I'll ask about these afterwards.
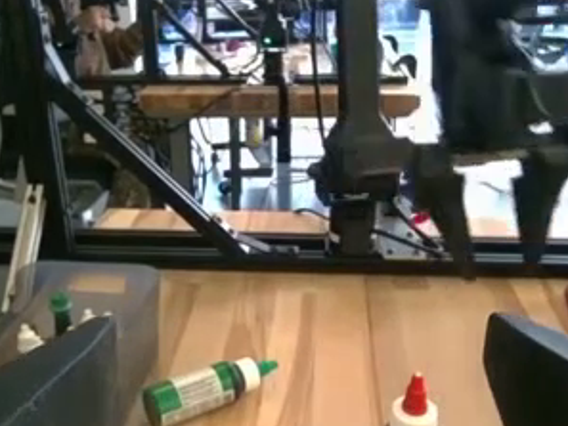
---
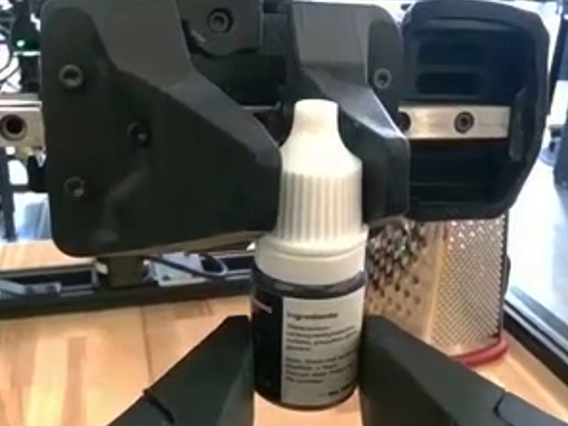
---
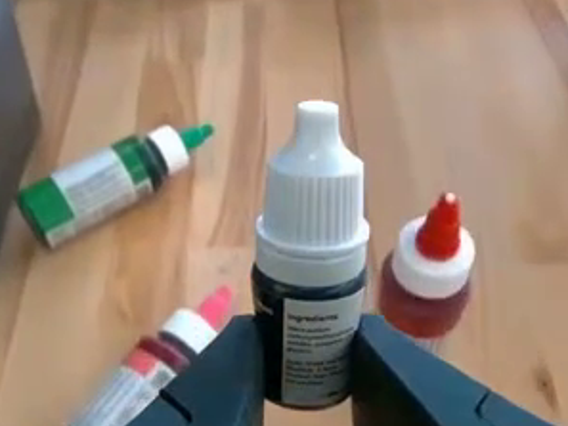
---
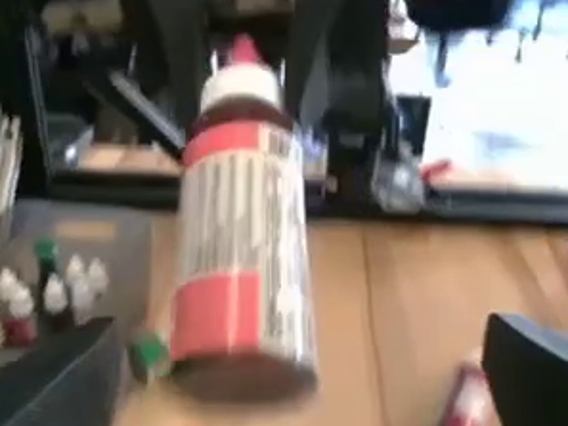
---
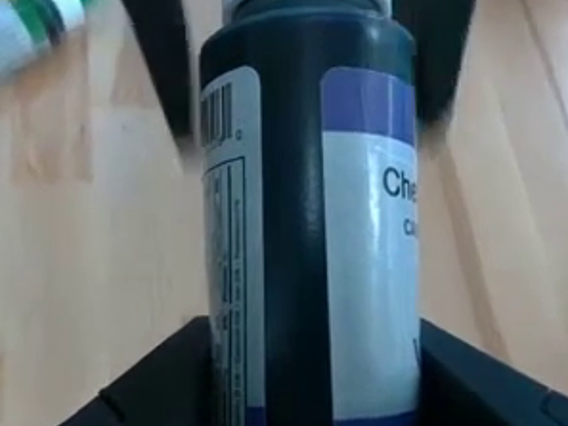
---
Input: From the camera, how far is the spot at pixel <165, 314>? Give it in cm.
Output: Roughly 31.8 centimeters
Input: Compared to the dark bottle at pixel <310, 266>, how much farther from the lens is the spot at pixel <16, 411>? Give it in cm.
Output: Roughly 20.5 centimeters
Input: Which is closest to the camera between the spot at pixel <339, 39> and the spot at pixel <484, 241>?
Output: The spot at pixel <339, 39>
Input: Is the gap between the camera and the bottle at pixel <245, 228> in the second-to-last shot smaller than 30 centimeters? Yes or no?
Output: Yes
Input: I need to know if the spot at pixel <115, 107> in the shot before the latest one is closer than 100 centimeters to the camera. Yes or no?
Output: Yes
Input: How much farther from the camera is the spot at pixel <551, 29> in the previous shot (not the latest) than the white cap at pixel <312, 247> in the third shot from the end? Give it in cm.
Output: 417.1 centimeters
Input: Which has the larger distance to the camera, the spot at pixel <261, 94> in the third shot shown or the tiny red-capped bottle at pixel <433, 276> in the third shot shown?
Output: The spot at pixel <261, 94> in the third shot shown
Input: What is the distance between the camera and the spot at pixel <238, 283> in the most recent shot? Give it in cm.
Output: Roughly 8.2 centimeters
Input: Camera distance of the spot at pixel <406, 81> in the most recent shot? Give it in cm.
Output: Roughly 8.8 centimeters
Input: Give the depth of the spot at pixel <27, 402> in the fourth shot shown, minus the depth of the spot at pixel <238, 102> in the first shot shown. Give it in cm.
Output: -165.3 centimeters
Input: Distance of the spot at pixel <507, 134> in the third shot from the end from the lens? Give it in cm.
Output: Roughly 39.3 centimeters
